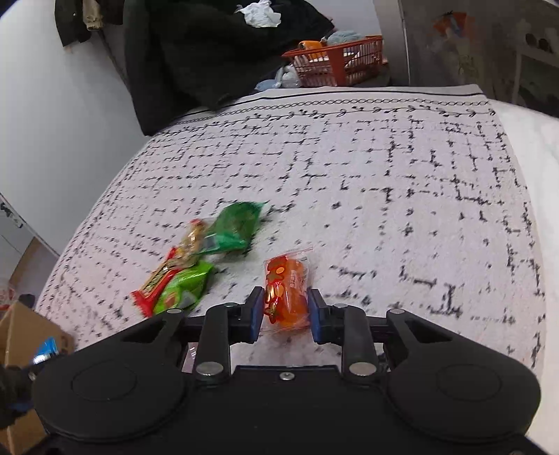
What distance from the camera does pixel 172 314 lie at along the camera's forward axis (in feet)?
0.284

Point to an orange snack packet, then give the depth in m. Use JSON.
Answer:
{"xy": [286, 293], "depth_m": 0.135}

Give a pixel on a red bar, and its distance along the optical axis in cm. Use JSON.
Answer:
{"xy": [155, 284], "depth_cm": 21.3}

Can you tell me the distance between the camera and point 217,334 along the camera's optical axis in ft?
0.244

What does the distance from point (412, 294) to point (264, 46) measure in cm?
52.8

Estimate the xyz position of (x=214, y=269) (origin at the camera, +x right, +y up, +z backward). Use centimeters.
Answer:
(-6.2, -3.4, -21.7)

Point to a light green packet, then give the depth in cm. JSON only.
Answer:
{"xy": [185, 287], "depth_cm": 19.3}

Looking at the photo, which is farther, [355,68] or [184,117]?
[184,117]

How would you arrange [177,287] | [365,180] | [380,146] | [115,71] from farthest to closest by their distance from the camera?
1. [115,71]
2. [380,146]
3. [365,180]
4. [177,287]

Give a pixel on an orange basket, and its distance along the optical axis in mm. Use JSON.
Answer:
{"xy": [335, 62], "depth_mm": 351}

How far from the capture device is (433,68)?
50.4cm

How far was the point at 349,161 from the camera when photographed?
0.245 metres

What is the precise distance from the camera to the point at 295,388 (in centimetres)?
5.2

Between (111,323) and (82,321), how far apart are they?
71 millimetres

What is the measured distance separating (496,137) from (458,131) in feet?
0.149

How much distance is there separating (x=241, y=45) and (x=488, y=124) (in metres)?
0.454

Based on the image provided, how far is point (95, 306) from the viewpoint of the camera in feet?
0.798

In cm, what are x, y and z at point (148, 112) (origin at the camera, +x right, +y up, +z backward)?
(-28.6, 24.4, -44.7)

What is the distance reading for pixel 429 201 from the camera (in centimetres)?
18.6

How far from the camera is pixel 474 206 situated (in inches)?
6.65

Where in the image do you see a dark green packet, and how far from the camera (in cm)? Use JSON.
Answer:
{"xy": [234, 227], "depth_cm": 20.1}

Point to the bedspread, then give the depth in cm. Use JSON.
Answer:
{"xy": [384, 175], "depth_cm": 21.8}

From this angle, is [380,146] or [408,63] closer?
[380,146]
